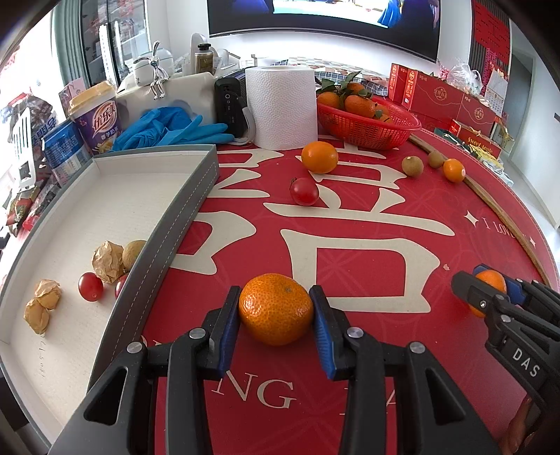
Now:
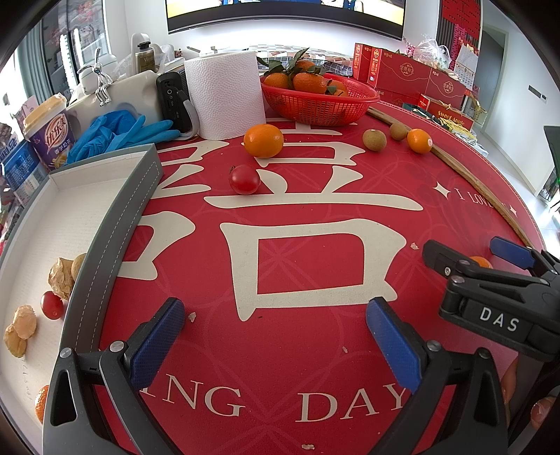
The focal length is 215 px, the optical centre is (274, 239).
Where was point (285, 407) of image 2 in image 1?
[332, 400]
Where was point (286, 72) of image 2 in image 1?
[337, 93]
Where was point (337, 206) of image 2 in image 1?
[384, 225]
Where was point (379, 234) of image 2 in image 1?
[418, 254]
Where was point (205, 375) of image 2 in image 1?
[261, 368]
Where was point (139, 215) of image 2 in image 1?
[196, 212]
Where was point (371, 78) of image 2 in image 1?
[406, 100]
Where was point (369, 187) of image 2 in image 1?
[410, 211]
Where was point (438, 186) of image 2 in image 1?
[468, 215]
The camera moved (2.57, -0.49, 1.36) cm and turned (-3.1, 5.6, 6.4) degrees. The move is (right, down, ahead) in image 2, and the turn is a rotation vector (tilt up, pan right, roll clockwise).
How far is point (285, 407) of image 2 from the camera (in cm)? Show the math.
Same point in image 1: (332, 400)
Lens distortion: too large to triangulate
Estimated depth ≈ 8.2 cm
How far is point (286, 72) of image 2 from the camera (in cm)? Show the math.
Same point in image 1: (337, 93)
Lens distortion: too large to triangulate
Estimated depth ≈ 21.9 cm
